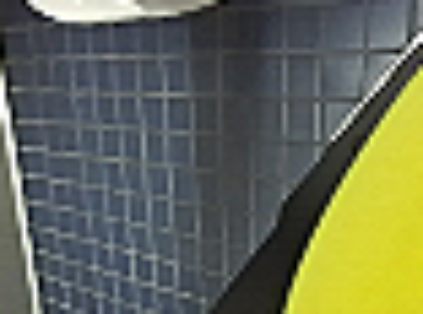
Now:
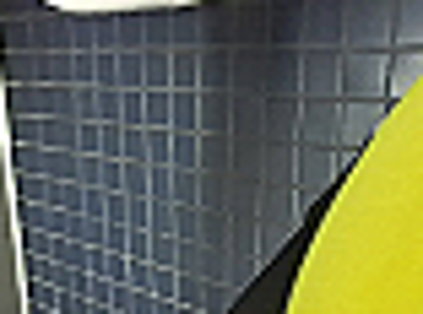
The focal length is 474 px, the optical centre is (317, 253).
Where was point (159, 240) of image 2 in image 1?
[160, 235]
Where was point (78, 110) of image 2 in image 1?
[78, 115]
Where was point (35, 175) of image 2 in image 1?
[40, 178]
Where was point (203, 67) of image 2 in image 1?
[192, 73]
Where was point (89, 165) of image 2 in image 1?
[92, 167]
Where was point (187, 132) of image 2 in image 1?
[180, 134]
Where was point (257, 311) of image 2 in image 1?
[249, 298]
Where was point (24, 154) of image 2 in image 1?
[29, 159]
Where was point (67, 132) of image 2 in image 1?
[69, 137]
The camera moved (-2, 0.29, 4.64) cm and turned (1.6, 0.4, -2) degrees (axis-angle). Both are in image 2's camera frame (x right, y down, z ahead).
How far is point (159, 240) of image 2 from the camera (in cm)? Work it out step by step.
Match in image 1: (160, 235)
Lens distortion: small
Without the rotation = (160, 235) rotated by (-1.6, -0.4, 2) degrees = (157, 243)
Disparity in y = 243 - 240 = 3 px, too small to triangulate
Estimated depth ≈ 72.5 cm
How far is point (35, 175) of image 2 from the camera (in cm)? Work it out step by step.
Match in image 1: (40, 178)
Lens distortion: small
Without the rotation = (40, 178) rotated by (-1.6, -0.4, 2) degrees = (39, 182)
Disparity in y = 182 - 175 = 7 px, too small to triangulate
Estimated depth ≈ 86.0 cm
